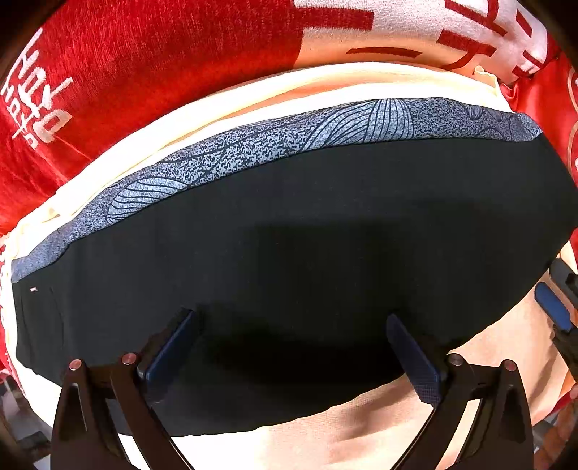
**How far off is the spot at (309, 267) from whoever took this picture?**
117 mm

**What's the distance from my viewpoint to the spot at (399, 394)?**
103 mm

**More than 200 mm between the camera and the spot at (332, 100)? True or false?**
false

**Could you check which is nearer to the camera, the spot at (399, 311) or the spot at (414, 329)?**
the spot at (414, 329)

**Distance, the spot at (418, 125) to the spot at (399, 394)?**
175 mm

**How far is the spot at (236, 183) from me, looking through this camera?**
128 mm

